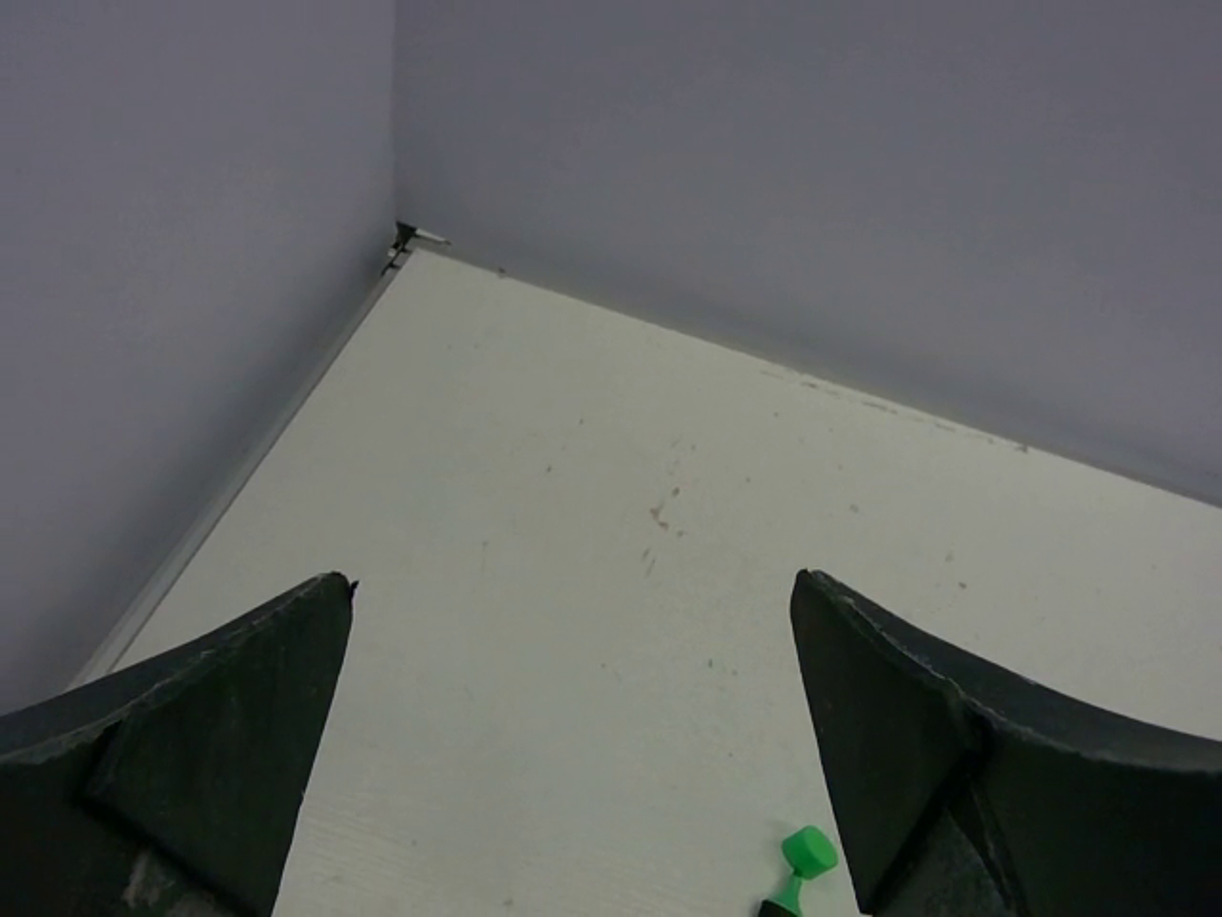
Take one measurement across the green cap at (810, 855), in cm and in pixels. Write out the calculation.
Actual size ≈ 2.8 cm
Endpoints: (796, 832), (822, 874)
Size in pixels = sqrt((822 - 796)^2 + (874 - 832)^2) = 49 px
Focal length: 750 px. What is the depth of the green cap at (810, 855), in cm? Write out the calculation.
Distance from the camera = focal length * actual size / size in pixels = 750 * 2.8 / 49 = 42.9 cm
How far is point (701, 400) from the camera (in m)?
0.702
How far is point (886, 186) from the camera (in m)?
0.645
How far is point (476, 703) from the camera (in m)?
0.476
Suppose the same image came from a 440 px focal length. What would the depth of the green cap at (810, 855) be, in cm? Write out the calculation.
Distance from the camera = focal length * actual size / size in pixels = 440 * 2.8 / 49 = 25.1 cm
